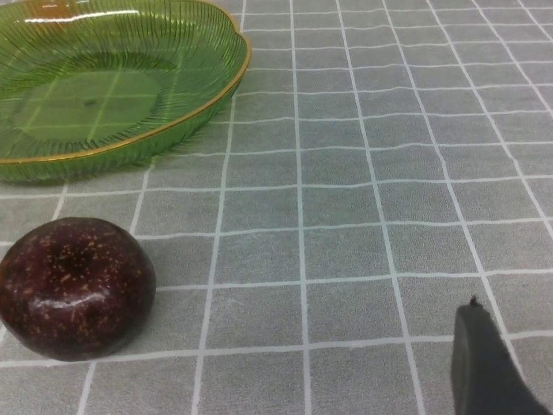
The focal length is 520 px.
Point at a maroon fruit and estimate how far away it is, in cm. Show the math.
Location: (74, 285)
Edge pixels: (32, 229), (117, 348)
Size in the image = √((117 - 32)² + (348 - 229)²) = 146 px
Real size ≈ 6.6 cm
Distance = focal length · real size / size in the image = 520 · 6.6 / 146 = 23.5 cm
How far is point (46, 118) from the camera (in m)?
0.39
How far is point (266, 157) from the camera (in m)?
0.37
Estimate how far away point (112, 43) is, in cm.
46.4
